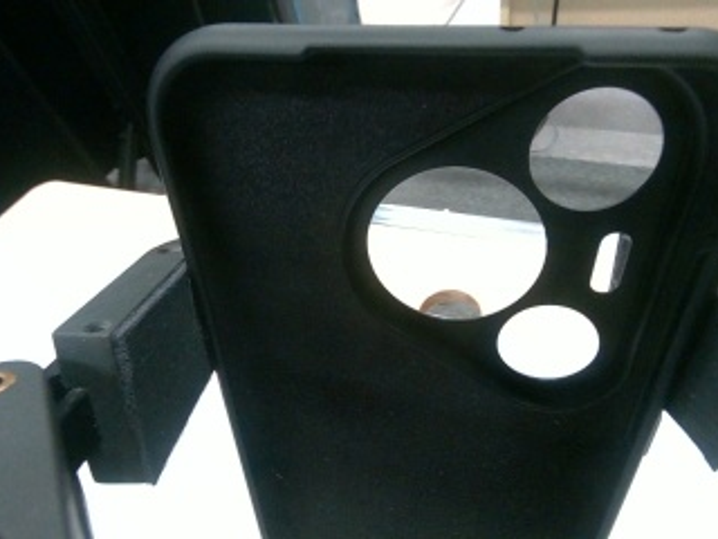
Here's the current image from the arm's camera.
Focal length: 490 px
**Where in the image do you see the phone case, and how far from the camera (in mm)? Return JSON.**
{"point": [355, 371], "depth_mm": 86}

